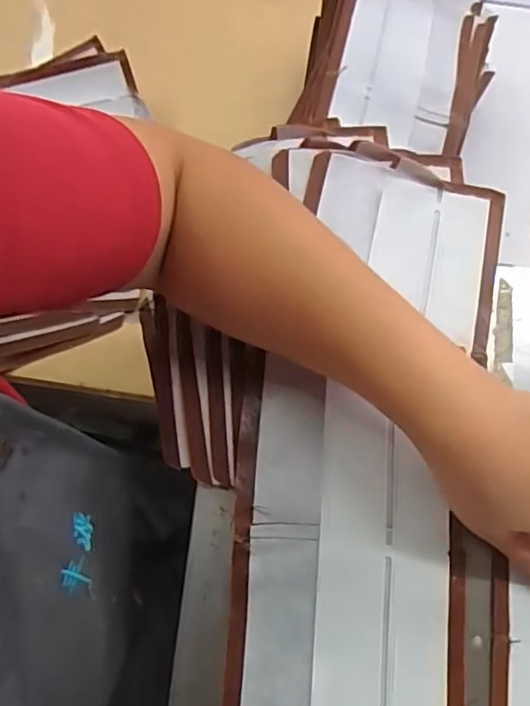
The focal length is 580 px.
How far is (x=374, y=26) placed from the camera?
0.464 meters

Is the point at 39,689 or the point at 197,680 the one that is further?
the point at 197,680

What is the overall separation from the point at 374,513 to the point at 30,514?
6.59 inches

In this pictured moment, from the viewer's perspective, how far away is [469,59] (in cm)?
48.1

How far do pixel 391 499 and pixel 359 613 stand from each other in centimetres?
6.2

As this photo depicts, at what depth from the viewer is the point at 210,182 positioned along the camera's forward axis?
12.09 inches

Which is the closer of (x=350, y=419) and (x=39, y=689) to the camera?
(x=39, y=689)

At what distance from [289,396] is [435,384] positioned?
9.7cm

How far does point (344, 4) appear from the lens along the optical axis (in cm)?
48.2

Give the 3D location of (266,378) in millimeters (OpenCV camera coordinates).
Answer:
(3, 16, 334)

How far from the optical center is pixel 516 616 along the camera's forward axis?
0.937ft

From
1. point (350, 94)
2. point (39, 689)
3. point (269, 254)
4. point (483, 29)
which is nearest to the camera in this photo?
point (39, 689)

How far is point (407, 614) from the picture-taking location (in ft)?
0.950

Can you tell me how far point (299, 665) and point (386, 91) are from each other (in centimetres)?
39.6

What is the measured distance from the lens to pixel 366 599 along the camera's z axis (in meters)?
0.293

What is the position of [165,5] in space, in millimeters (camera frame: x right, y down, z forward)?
(-95, -344, 625)

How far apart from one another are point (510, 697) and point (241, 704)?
13.9 cm

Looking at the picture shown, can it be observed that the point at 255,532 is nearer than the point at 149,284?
Yes

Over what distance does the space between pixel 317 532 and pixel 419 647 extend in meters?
0.080

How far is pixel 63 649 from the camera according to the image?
25.1 centimetres

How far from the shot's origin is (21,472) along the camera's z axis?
24.5cm

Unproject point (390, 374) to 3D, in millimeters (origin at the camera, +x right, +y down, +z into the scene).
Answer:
(59, 11, 263)

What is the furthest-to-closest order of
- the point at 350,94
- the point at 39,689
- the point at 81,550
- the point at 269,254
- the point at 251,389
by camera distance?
the point at 350,94 > the point at 251,389 > the point at 269,254 > the point at 81,550 > the point at 39,689
